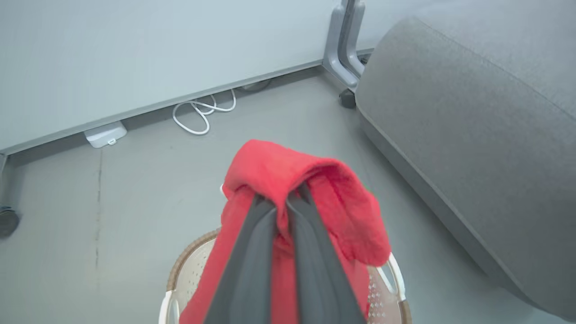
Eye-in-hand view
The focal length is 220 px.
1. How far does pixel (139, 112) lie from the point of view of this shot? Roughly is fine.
roughly 58 cm
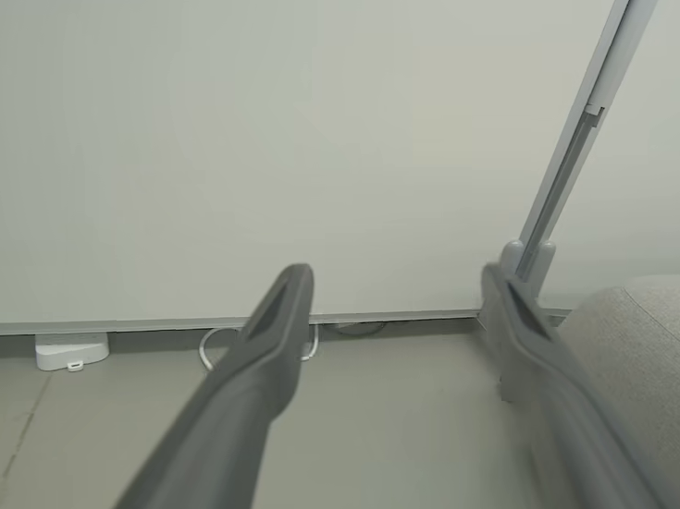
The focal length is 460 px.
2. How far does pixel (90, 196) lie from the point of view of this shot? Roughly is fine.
roughly 61 cm
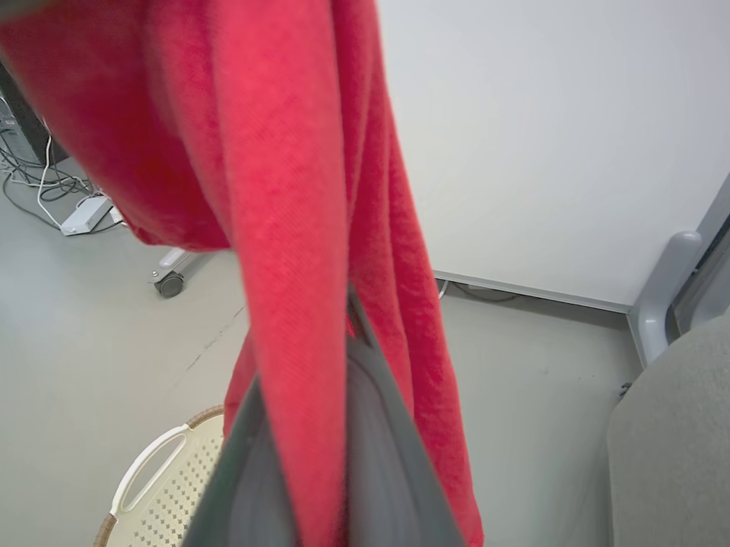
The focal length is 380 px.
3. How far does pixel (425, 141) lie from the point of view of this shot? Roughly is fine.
roughly 62 cm
